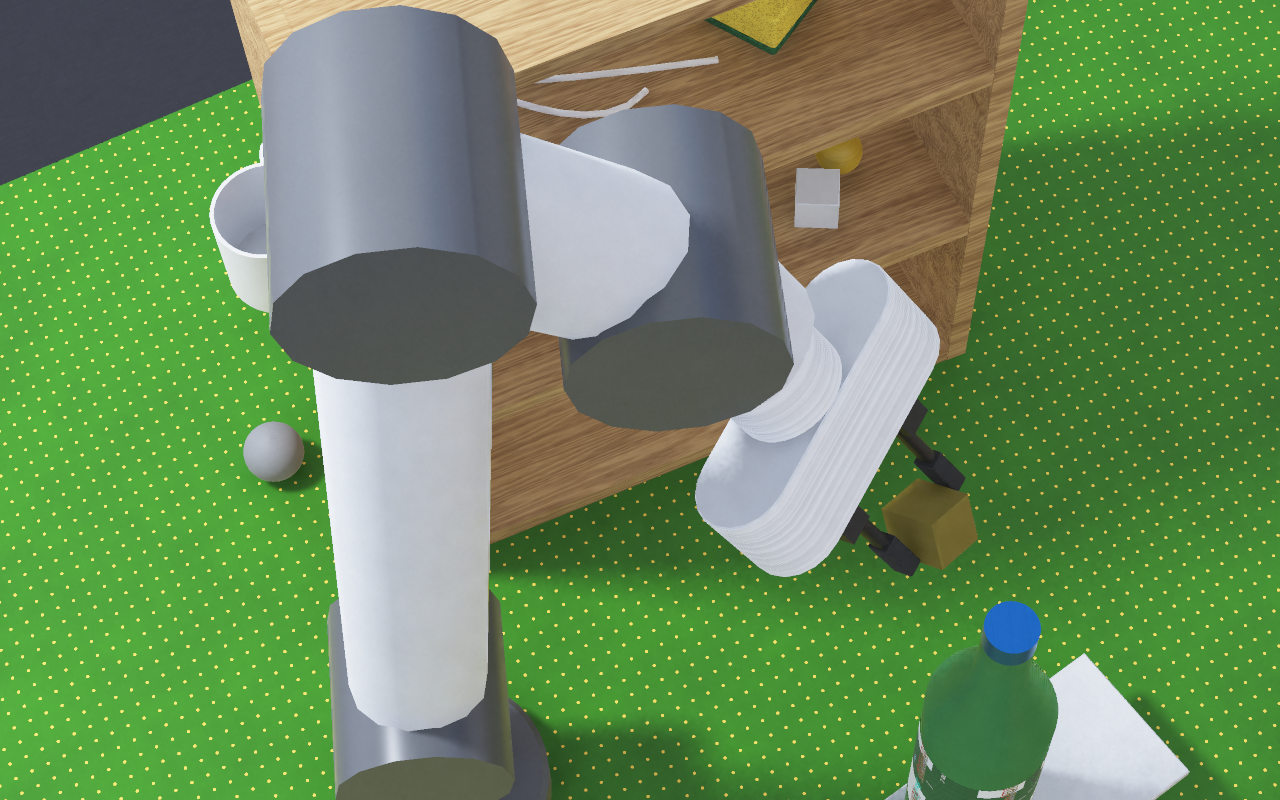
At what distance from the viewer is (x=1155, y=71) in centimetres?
190.6

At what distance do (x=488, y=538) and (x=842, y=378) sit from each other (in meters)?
0.21

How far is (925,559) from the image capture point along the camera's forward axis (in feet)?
4.40

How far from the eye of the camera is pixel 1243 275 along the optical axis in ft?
5.96

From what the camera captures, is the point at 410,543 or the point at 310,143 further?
the point at 410,543

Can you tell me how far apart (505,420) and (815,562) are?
1.795 feet

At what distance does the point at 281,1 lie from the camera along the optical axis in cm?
130.3

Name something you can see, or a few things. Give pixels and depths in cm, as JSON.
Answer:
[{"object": "block", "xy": [931, 522], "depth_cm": 132.1}, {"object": "bottle", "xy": [986, 716], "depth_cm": 135.9}]

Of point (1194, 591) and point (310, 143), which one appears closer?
point (310, 143)

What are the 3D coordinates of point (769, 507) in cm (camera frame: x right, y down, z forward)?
(6.4, 5.3, 121.5)

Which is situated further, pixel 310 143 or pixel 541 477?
pixel 541 477

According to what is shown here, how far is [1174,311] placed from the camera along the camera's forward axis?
1.80 meters

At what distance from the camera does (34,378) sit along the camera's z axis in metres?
1.80

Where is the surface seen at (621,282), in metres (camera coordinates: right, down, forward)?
(-0.008, -0.051, 1.078)

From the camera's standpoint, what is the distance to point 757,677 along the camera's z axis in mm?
1677

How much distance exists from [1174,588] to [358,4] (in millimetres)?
737

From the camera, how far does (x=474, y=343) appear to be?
1.01m

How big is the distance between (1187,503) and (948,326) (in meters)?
0.21
